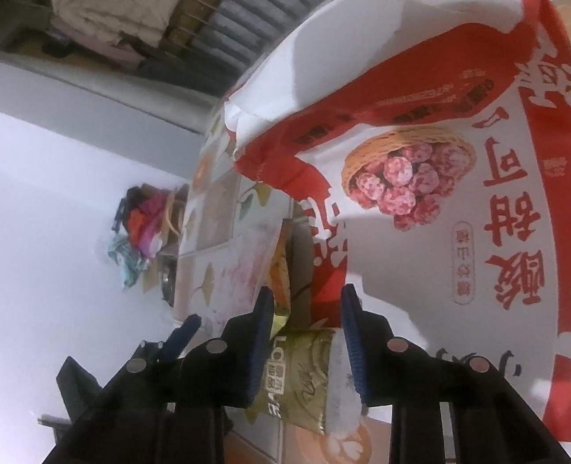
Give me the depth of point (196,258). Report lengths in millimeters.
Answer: Somewhere near 374 millimeters.
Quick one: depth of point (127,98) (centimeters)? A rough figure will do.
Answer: Somewhere near 107 centimeters.
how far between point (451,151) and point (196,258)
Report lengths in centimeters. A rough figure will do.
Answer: roughly 34 centimeters
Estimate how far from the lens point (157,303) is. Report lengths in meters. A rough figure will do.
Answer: Maybe 1.33 meters.
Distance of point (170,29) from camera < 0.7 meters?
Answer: No.
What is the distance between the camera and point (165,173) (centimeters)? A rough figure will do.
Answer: 113 centimeters.
